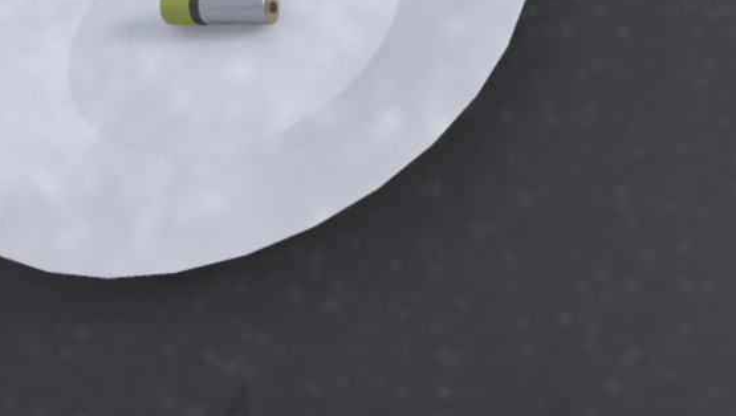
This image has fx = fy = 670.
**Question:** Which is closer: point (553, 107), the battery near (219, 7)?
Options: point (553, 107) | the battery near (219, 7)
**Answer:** point (553, 107)

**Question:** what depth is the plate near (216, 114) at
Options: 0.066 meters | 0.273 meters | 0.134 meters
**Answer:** 0.273 meters

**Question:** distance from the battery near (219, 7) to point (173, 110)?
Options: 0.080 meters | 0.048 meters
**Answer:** 0.048 meters

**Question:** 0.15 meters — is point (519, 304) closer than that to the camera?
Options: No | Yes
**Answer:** No

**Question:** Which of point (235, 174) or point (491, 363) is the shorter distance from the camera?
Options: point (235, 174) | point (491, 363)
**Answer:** point (491, 363)

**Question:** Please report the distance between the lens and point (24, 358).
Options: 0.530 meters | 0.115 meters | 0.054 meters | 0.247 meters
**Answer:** 0.247 meters

